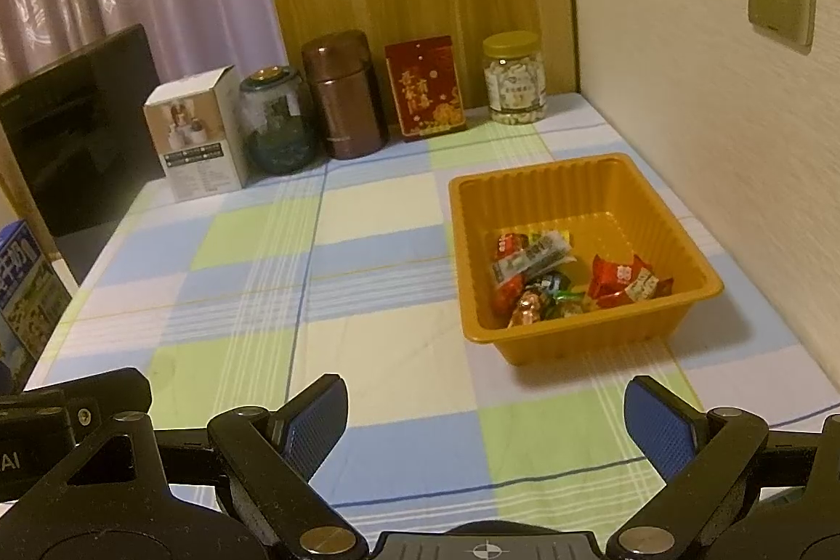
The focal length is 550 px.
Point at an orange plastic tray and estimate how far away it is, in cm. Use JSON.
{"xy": [598, 198], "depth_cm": 63.8}
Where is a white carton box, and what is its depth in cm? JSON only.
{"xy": [190, 116], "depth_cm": 74.8}
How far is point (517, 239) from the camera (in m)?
0.601
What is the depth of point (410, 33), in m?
0.869
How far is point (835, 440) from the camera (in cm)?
7.5
